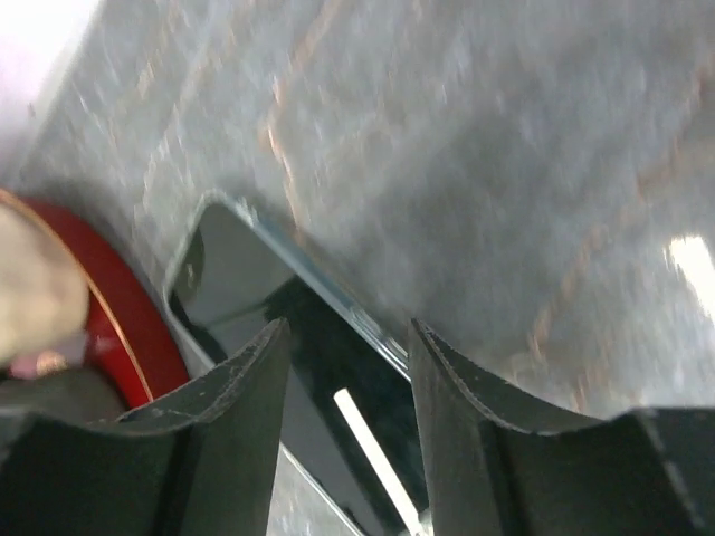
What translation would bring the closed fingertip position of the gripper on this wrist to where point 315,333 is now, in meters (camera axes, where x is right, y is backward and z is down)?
(-0.014, -0.026, 0.005)

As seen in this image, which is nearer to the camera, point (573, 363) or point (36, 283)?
point (573, 363)

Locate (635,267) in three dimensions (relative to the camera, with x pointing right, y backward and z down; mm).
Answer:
(75, -115, 0)

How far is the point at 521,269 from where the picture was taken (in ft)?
0.428

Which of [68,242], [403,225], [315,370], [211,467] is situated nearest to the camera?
[211,467]

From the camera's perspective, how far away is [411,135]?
0.453 feet

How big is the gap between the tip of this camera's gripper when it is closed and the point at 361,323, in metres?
0.015

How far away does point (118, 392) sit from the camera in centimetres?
25.5

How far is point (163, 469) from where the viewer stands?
51mm

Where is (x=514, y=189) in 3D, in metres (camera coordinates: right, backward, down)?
(0.046, -0.126, -0.023)

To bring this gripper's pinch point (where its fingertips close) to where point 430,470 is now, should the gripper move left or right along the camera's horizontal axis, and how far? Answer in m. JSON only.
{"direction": "right", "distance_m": 0.021}

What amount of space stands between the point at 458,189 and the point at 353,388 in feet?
0.286

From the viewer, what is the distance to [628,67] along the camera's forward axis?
107 millimetres

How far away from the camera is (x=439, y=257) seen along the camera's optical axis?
0.143m

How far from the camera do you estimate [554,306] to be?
0.419 ft

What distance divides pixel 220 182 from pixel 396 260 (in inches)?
3.38

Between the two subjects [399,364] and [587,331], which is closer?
[587,331]

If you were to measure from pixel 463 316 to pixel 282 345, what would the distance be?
0.059m

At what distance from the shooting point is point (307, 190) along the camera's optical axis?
16.3 cm

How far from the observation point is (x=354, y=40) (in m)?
0.141

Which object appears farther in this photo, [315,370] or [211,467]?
[315,370]

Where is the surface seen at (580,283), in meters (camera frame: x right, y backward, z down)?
(0.064, -0.123, 0.004)

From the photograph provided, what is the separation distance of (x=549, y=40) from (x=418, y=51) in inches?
1.46

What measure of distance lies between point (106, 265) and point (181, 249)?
47 mm

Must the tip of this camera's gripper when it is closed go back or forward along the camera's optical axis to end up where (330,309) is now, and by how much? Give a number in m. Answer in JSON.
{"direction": "forward", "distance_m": 0.021}

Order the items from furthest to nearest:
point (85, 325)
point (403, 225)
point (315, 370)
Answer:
point (85, 325), point (315, 370), point (403, 225)

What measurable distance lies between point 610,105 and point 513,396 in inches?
3.14
